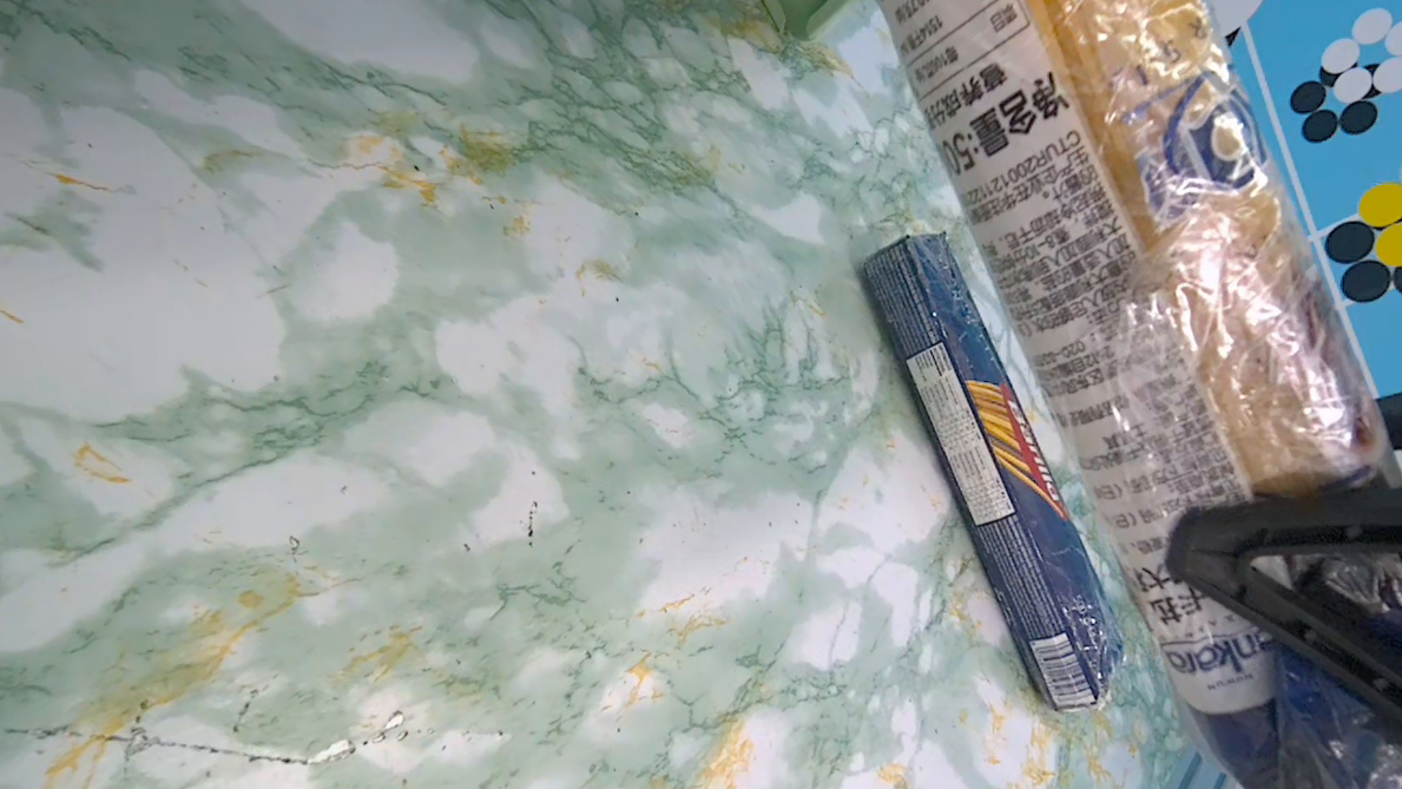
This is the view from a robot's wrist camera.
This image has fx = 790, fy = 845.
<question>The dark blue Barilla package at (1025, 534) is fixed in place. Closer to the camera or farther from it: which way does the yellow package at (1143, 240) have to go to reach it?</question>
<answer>farther</answer>
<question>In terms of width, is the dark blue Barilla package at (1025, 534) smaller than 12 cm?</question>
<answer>Yes</answer>
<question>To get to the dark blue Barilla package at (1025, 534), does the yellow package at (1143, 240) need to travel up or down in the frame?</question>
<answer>down</answer>
